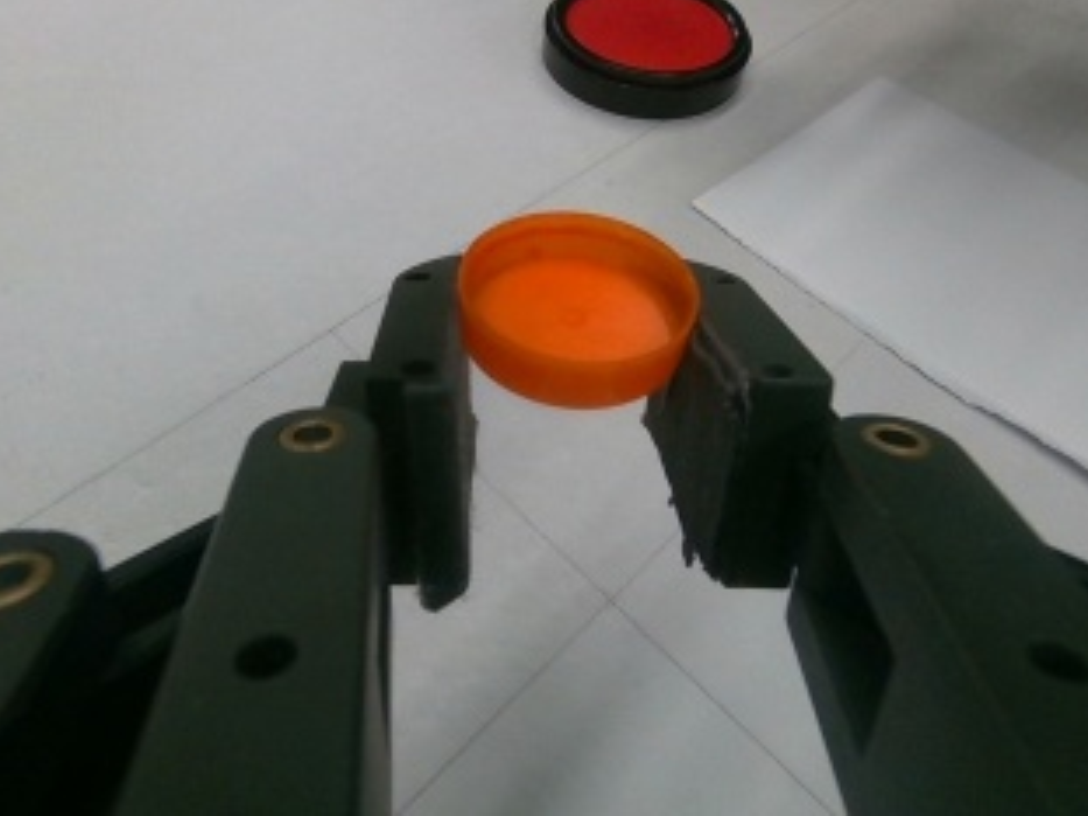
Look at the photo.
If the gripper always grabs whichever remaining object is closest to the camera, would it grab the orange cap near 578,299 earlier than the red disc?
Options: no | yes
yes
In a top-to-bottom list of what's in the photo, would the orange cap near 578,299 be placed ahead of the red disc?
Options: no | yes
no
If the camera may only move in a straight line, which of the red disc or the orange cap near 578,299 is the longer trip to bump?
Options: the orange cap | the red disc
the red disc
